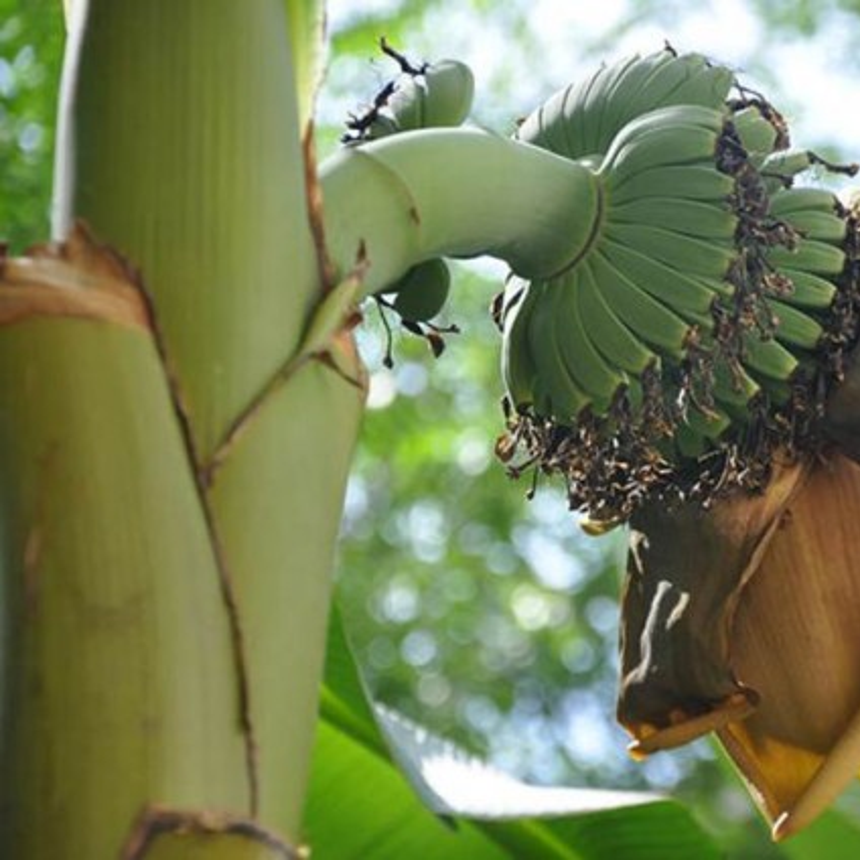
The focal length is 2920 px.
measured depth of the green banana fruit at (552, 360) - 1.25 meters.
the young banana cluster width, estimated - 0.15 meters.
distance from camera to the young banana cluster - 1.21 meters.
